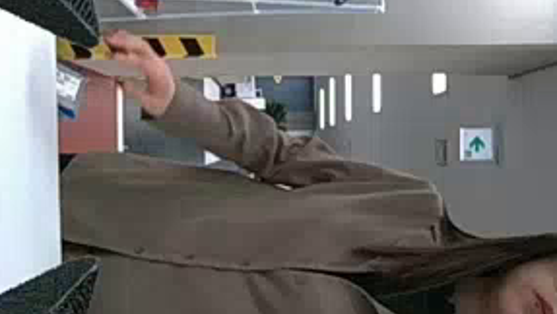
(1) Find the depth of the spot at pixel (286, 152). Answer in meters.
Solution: 0.734 m
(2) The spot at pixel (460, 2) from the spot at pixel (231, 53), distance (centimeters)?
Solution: 113.7 cm
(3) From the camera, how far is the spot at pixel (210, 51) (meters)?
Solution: 2.062 m
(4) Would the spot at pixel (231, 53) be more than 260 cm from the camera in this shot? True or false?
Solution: false
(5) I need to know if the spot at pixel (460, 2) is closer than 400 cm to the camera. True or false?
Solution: true
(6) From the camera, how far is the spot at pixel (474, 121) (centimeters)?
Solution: 338.6 cm
